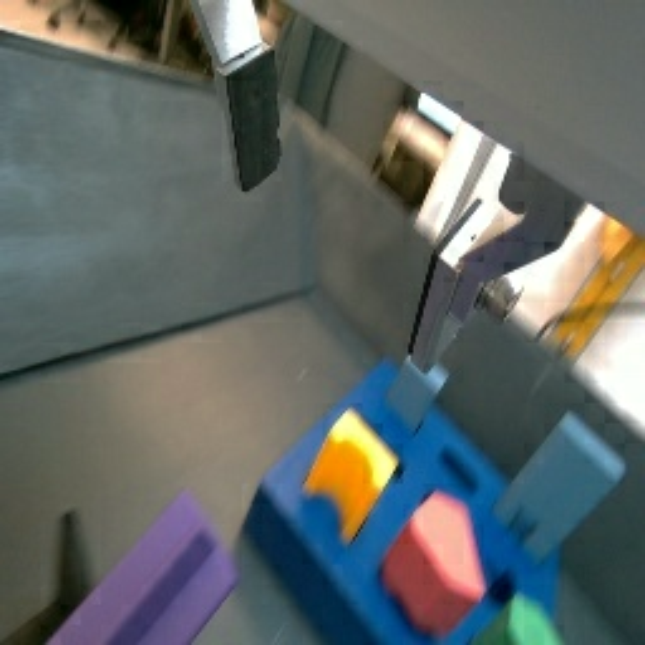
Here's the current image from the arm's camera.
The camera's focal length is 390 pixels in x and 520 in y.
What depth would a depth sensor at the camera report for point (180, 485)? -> ~32 cm
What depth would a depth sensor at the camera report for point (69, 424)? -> ~31 cm
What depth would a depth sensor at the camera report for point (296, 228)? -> ~59 cm
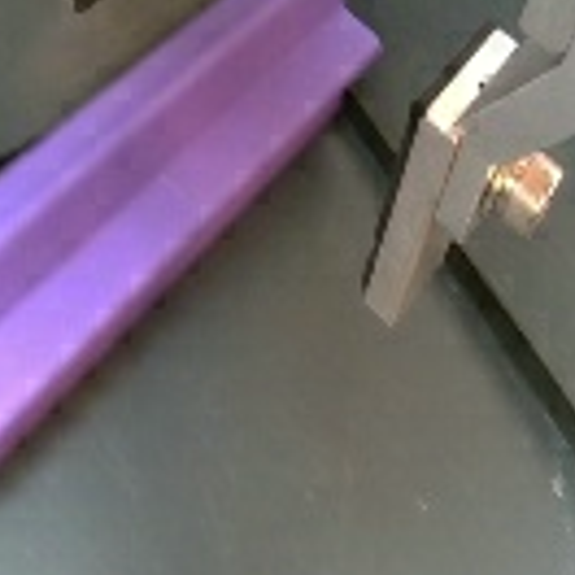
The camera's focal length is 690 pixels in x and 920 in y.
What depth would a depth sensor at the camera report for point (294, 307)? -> ~20 cm
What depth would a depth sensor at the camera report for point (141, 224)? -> ~16 cm
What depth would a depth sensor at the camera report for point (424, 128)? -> ~11 cm
